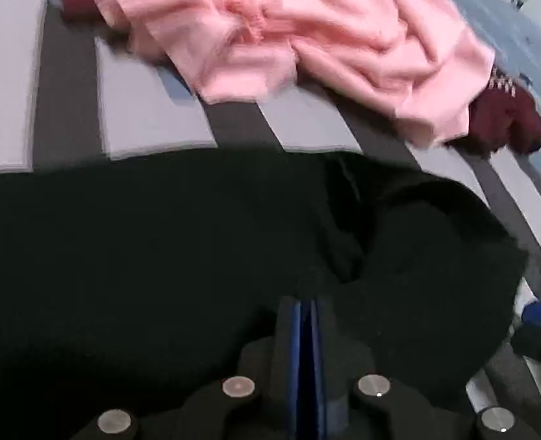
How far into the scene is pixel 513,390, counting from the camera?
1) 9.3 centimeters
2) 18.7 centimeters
2
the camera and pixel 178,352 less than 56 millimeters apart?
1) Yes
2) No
2
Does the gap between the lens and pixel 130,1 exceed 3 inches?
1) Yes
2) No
1
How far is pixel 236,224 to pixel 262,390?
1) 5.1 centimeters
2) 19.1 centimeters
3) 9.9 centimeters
3
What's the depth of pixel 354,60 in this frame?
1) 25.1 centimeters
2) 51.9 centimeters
1
